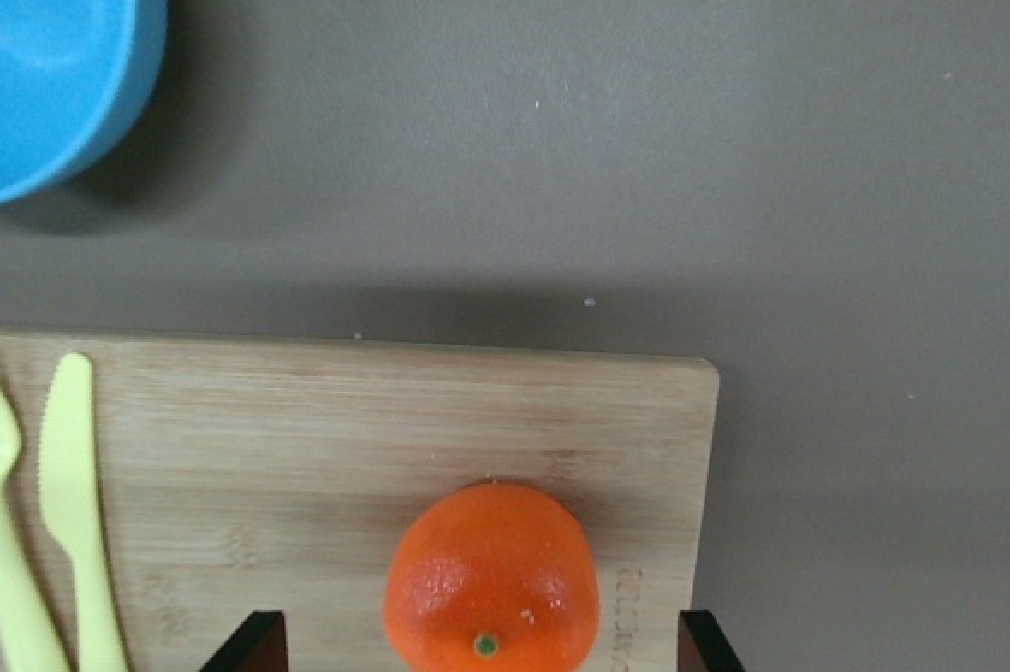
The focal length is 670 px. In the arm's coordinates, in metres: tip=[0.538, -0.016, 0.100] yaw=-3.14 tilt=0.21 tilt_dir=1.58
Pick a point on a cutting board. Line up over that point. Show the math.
Cutting board: pixel (271, 469)
Where the gripper would land: (494, 511)
Offset right in the image ~ -0.086 m
Offset up in the image ~ 0.001 m
Image right, in the arm's axes = (cos(yaw), sin(yaw)) = (cos(-3.14), sin(-3.14)) = (-1.000, -0.002)
Image up, in the arm's axes = (-sin(yaw), cos(yaw)) = (0.002, -1.000)
Move = offset right * image right + offset up * image up = -0.086 * (-1.000, -0.002) + 0.001 * (0.002, -1.000) = (0.086, -0.001) m
Goal = tip + move = (0.538, -0.016) + (0.086, -0.001) = (0.624, -0.017) m
Length of the move = sqrt(0.086**2 + (-0.001)**2) = 0.086 m
Lined up to begin with (within 0.02 m)? 0.086 >= 0.02, so no
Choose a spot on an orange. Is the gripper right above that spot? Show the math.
Orange: pixel (492, 599)
Where the gripper would land: (494, 511)
Offset right in the image ~ -0.001 m
Offset up in the image ~ -0.019 m
Image right, in the arm's axes = (cos(yaw), sin(yaw)) = (cos(-3.14), sin(-3.14)) = (-1.000, -0.002)
Image up, in the arm's axes = (-sin(yaw), cos(yaw)) = (0.002, -1.000)
Move = offset right * image right + offset up * image up = -0.001 * (-1.000, -0.002) + (-0.019) * (0.002, -1.000) = (0.001, 0.019) m
Goal = tip + move = (0.538, -0.016) + (0.001, 0.019) = (0.539, 0.003) m
Length of the move = sqrt(0.001**2 + 0.019**2) = 0.019 m
Lined up (within 0.02 m)? 0.019 < 0.02, so yes
